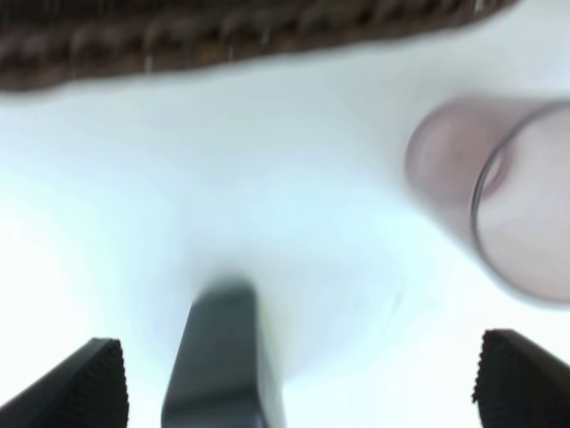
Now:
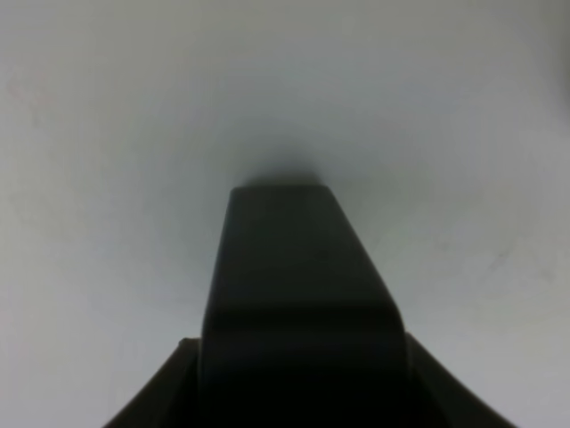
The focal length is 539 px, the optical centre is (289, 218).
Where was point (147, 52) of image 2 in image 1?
[137, 221]
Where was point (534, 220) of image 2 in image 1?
[419, 264]
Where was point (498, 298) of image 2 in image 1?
[411, 320]
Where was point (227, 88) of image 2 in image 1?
[192, 230]
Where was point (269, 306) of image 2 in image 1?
[210, 397]
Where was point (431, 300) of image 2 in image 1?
[365, 331]
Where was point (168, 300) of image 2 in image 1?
hidden
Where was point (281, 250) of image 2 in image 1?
[224, 353]
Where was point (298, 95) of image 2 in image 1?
[239, 223]
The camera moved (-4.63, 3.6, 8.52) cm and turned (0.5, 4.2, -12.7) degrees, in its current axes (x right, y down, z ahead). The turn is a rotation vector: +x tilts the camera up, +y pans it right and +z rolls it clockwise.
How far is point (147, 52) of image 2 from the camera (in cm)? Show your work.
Same point in image 1: (137, 221)
Lens distortion: small
Without the rotation = (137, 221) rotated by (-0.5, -4.2, 12.7) degrees = (96, 187)
Disparity in y = 187 - 52 = 135 px
Pixels from centre = 187 - 218 = -31 px
Depth = (focal length × move down - pixels from centre × move ahead) / disparity = (539 × 3.6 - (-31) × 8.52) / 135 = (1940.4 - (-264.12)) / 135 = 2204.52 / 135 = 16.3 cm
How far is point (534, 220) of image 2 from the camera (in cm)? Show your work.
Same point in image 1: (419, 264)
Lens distortion: small
Without the rotation = (419, 264) rotated by (-0.5, -4.2, 12.7) degrees = (365, 291)
Disparity in x = 365 - 534 = -169 px
Pixels from centre = 365 - 289 = 76 px
Depth = (focal length × move right - pixels from centre × move ahead) / disparity = (539 × (-4.63) - 76 × 8.52) / (-169) = (-2495.57 - 647.52) / (-169) = -3143.09 / (-169) = 18.6 cm
